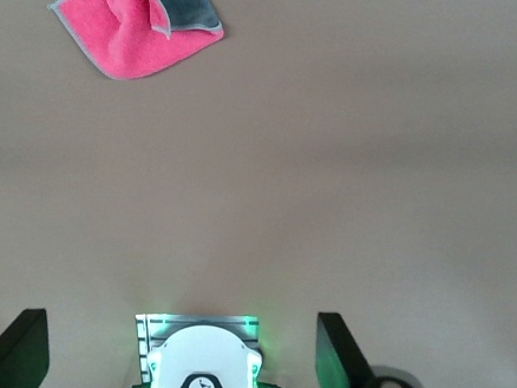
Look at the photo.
Prompt: Work out how far the towel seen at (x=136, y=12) is from the camera's viewpoint.
1. 117 mm 2. 244 mm 3. 510 mm
Response: 3.

Prompt: what's the in-plane offset to the towel from the tool tip's line
1. right 76 mm and down 179 mm 2. right 76 mm and up 179 mm 3. left 76 mm and down 179 mm 4. left 76 mm and up 179 mm
Response: 4.

